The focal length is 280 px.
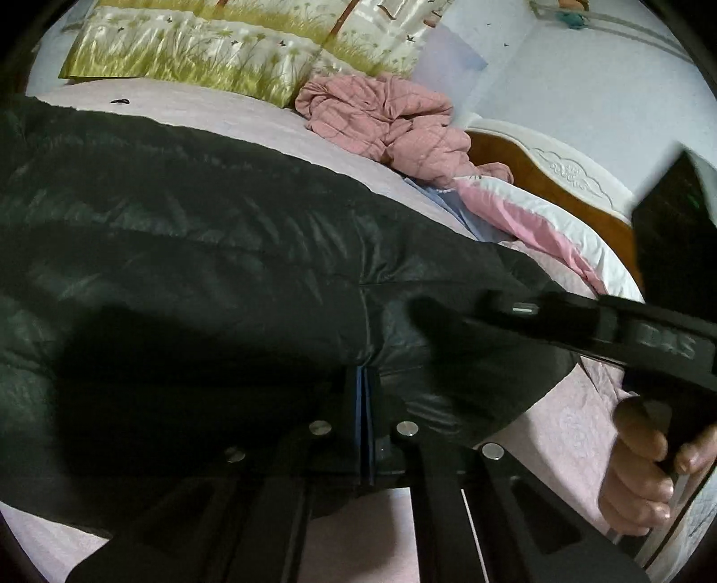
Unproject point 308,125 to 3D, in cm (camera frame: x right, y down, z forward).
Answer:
(-16.6, -59.5, 78.1)

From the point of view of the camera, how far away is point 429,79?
3.351 feet

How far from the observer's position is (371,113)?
0.816 m

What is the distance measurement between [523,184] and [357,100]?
75.4cm

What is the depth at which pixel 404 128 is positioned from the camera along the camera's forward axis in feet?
2.566

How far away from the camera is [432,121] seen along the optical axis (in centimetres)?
77.8

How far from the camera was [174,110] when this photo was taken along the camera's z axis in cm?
39.2

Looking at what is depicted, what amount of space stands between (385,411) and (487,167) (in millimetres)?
1110

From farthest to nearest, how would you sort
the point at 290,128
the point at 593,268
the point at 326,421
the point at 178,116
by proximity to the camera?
the point at 290,128 → the point at 593,268 → the point at 178,116 → the point at 326,421

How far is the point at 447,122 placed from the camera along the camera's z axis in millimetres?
819

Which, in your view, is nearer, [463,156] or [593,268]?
[593,268]

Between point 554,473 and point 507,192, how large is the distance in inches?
25.55

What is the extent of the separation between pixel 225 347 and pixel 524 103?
63.72 inches

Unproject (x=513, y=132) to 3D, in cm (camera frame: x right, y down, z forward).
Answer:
(74.0, -81.2, 97.1)

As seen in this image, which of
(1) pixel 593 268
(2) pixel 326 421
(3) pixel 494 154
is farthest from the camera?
(3) pixel 494 154

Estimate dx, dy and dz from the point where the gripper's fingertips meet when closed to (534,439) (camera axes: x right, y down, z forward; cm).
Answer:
(16.8, 9.5, 6.7)

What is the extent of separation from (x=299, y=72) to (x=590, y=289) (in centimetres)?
121.0

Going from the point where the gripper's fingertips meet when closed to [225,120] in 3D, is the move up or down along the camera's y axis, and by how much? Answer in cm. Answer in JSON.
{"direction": "up", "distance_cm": 44.3}

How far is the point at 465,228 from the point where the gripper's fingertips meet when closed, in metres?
0.699

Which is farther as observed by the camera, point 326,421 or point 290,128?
point 290,128

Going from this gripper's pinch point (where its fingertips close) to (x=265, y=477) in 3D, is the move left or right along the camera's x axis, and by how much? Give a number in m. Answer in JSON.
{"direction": "left", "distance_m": 0.024}

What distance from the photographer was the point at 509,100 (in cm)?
101.3

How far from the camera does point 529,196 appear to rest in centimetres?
55.7

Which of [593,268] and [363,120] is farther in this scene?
[363,120]

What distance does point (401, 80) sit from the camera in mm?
794

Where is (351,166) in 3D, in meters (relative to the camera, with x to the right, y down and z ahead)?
(-0.016, -0.327, 0.603)

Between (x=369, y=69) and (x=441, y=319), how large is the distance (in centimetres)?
129.1
